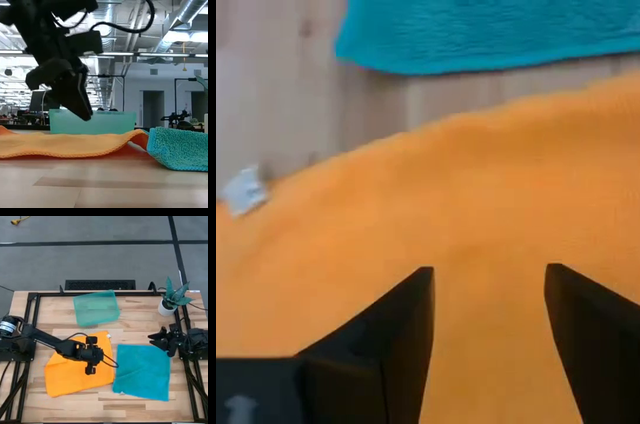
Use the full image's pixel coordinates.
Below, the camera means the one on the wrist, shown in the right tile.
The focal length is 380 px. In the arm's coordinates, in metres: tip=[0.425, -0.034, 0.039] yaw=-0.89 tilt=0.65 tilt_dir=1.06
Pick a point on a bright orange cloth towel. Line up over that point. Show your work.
Bright orange cloth towel: pixel (567, 177)
Where the gripper would land: (507, 290)
Gap right in the picture ≈ 0.025 m
Gap up in the picture ≈ 0.044 m
Picture right, in the arm's axes = (cos(yaw), sin(yaw)) = (cos(-0.89), sin(-0.89)) = (0.629, -0.777)
Picture up, in the arm's axes = (-sin(yaw), cos(yaw)) = (0.777, 0.629)
Move = gap right * picture right + gap up * picture up = 0.025 * (0.629, -0.777) + 0.044 * (0.777, 0.629) = (0.050, 0.008) m
Goal = tip + move = (0.425, -0.034) + (0.050, 0.008) = (0.475, -0.026) m
Length of the move = sqrt(0.050^2 + 0.008^2) = 0.051 m
Lined up before the move (within 0.02 m)? 0.051 >= 0.02, so no
